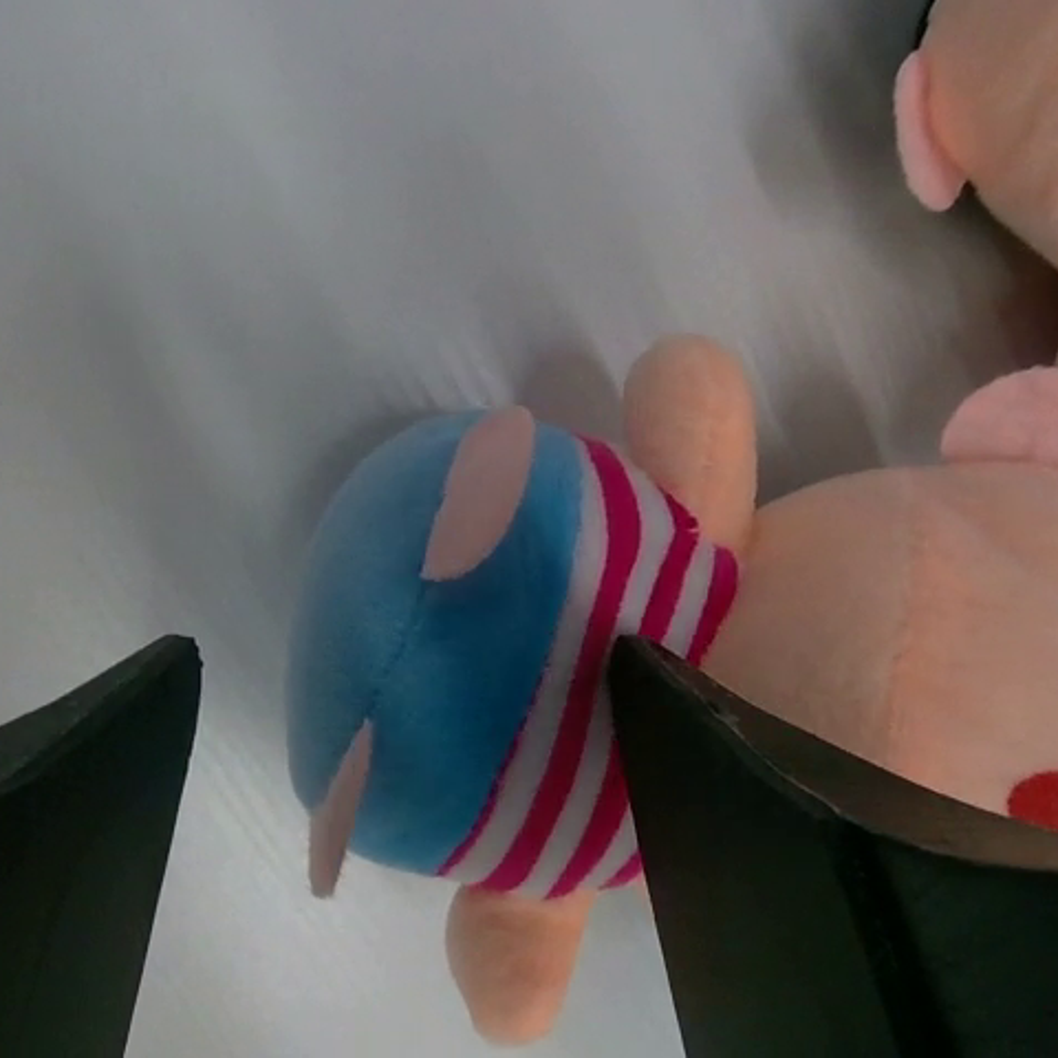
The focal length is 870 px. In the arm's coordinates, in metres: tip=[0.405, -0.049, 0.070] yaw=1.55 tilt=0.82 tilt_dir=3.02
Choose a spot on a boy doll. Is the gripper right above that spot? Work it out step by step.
Boy doll: at (569, 640)
Going straight down, the gripper lands at: (403, 653)
Gap right in the picture ≈ 0.024 m
Gap up in the picture ≈ 0.004 m
Picture right, in the arm's axes = (cos(yaw), sin(yaw)) = (cos(1.55), sin(1.55)) = (0.021, 1.000)
Picture up, in the arm's axes = (-sin(yaw), cos(yaw)) = (-1.000, 0.021)
Move = gap right × picture right + gap up × picture up = 0.024 × (0.021, 1.000) + 0.004 × (-1.000, 0.021) = (-0.003, 0.024) m
Goal = tip + move = (0.405, -0.049) + (-0.003, 0.024) = (0.402, -0.025) m
Distance to move = √((-0.003)² + 0.024²) = 0.024 m
Lined up (within 0.02 m)? 0.024 ≥ 0.02, so no
